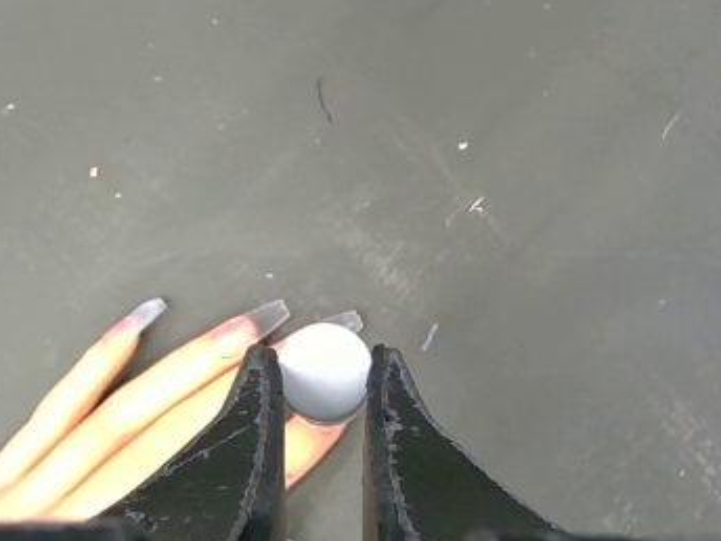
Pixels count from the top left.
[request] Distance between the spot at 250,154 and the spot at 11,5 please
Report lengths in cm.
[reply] ~9 cm
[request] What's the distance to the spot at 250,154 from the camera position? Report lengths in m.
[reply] ~0.24 m
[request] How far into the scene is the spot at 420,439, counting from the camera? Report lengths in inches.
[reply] ~4 in
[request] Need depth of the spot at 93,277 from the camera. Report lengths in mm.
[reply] ~249 mm
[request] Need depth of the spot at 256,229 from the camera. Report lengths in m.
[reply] ~0.24 m
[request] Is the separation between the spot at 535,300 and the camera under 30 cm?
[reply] yep
